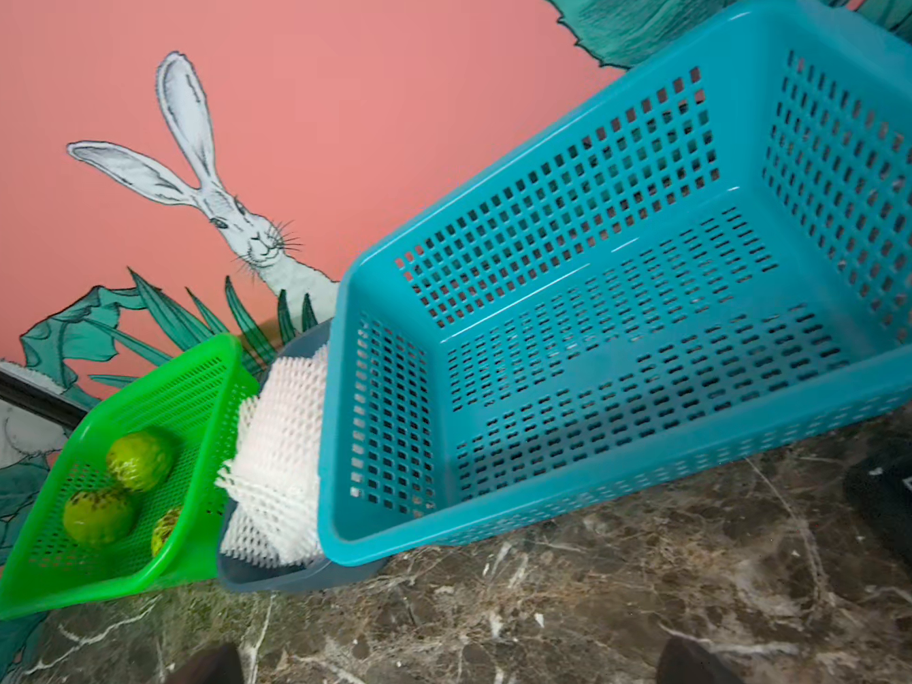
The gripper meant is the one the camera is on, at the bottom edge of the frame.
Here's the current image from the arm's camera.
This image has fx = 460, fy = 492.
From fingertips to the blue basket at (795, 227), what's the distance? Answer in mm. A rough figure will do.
358
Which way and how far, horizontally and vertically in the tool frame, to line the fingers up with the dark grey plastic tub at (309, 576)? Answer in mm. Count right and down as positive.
[-96, 156]
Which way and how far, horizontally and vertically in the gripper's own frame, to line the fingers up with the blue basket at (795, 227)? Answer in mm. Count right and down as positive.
[235, -53]
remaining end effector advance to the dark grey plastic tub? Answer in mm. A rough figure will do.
179
